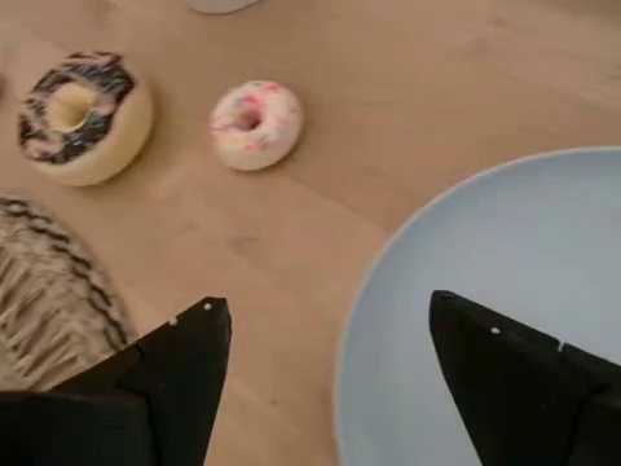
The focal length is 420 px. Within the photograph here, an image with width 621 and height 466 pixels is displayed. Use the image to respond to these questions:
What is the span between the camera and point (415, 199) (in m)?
0.181

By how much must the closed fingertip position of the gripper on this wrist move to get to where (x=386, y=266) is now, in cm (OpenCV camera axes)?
(2.4, -0.7, 5.7)

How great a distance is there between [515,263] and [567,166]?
39 millimetres

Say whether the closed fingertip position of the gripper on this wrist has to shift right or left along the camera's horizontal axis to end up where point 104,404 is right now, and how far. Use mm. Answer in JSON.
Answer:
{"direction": "left", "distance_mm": 29}

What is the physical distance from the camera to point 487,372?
0.268ft

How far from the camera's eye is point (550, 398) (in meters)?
0.066

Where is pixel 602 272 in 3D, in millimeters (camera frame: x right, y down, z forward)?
(98, 13, 144)

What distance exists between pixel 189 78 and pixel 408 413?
206 millimetres

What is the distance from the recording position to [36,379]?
199 mm

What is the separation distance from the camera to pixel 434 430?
0.471 feet

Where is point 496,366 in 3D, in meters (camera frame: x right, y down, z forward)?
(0.034, 0.025, 0.079)

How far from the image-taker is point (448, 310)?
0.097 meters

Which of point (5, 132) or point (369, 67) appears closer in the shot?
point (369, 67)

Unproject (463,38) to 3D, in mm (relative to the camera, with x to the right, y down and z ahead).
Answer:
(71, -91, 198)

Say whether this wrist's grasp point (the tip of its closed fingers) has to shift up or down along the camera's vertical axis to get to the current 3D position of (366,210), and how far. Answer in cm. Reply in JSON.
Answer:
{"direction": "up", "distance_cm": 3.0}

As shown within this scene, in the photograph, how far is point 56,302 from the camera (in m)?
0.208

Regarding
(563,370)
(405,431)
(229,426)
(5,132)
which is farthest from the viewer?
(5,132)

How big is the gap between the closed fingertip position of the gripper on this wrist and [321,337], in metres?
0.069

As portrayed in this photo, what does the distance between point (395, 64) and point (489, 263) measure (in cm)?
10.8

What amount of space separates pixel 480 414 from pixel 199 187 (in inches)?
6.65

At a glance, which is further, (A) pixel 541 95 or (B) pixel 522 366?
(A) pixel 541 95

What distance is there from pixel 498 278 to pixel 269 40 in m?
0.170

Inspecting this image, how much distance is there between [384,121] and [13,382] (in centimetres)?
22.5

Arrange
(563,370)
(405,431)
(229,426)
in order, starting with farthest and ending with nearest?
(229,426)
(405,431)
(563,370)

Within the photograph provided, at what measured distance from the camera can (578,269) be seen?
0.146 meters

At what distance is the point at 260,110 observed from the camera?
7.75 inches

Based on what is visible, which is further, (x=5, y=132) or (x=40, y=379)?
(x=5, y=132)
